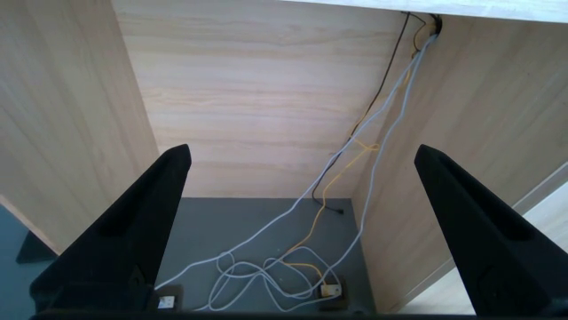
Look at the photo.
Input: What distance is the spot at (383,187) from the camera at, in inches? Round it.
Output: 37 inches
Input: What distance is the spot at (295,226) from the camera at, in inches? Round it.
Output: 44 inches
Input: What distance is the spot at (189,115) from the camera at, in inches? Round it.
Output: 34 inches
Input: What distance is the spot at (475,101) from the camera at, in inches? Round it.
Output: 23 inches
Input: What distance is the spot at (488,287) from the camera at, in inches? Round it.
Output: 3 inches
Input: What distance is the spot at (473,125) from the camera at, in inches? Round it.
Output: 23 inches
